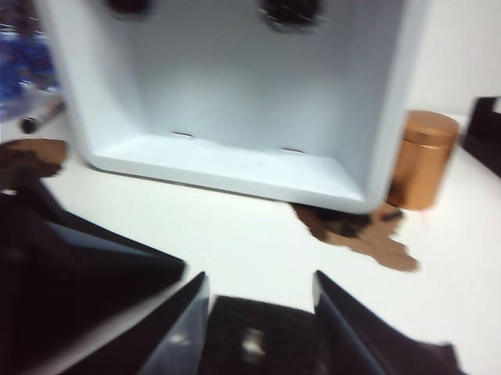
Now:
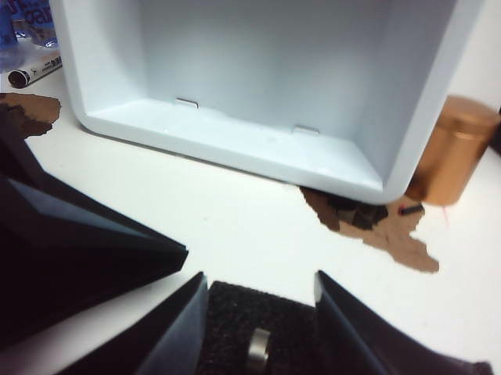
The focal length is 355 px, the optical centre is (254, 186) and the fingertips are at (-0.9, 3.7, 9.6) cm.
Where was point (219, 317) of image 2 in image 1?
[221, 325]
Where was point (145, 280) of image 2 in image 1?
[153, 291]
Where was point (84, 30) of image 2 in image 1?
[86, 79]
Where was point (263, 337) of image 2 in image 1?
[257, 336]
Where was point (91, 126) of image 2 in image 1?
[99, 164]
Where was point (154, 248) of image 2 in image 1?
[160, 264]
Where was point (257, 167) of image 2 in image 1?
[250, 189]
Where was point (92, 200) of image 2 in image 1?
[107, 231]
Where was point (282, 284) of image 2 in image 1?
[279, 293]
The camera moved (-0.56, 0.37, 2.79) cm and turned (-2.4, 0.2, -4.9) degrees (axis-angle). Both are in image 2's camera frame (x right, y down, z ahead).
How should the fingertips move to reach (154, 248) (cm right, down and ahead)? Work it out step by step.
Same point in image 1: (160, 264)
Lens distortion: small
Without the rotation = (160, 264) rotated by (2.4, -0.2, 4.9) degrees = (154, 240)
Parallax in y = 240 - 248 = -8 px, too small to triangulate
Depth ~ 12.4 cm
Right of the camera = (x - centre x) * depth / focal length = (154 - 254) * 12.4 / 355 = -3.5 cm
Down from the camera = (y - centre y) * depth / focal length = (248 - 186) * 12.4 / 355 = 2.2 cm
Offset = (right, down, depth) - fingertips = (-3.5, 2.2, 12.4) - (-0.9, 3.7, 9.6) = (-2.6, -1.5, 2.8) cm
Would the fingertips close on that exact spot? no
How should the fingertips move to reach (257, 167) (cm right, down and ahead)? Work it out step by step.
Same point in image 1: (250, 189)
Lens distortion: small
Without the rotation = (250, 189) rotated by (2.4, -0.2, 4.9) degrees = (249, 174)
Parallax in x = 249 - 257 = -8 px, too small to triangulate
Depth ~ 25.6 cm
Right of the camera = (x - centre x) * depth / focal length = (257 - 254) * 25.6 / 355 = 0.2 cm
Down from the camera = (y - centre y) * depth / focal length = (167 - 186) * 25.6 / 355 = -1.4 cm
Offset = (right, down, depth) - fingertips = (0.2, -1.4, 25.6) - (-0.9, 3.7, 9.6) = (1.1, -5.1, 16.0) cm
Would the fingertips close on that exact spot? no
